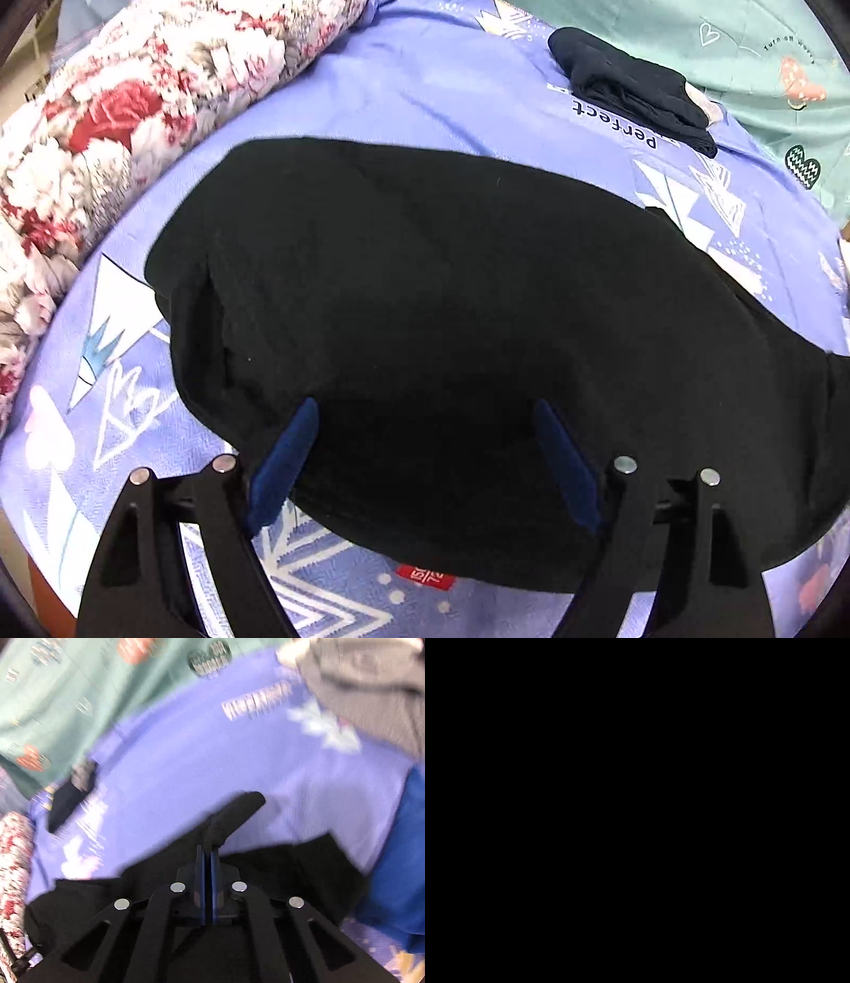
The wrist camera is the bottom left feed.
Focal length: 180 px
the sheet at [196, 744] distance from lens (mm): 332
point [268, 824] observed depth (mm): 204
lens-to-point [335, 739] distance (mm): 226
camera range to point [77, 720] (mm): 420
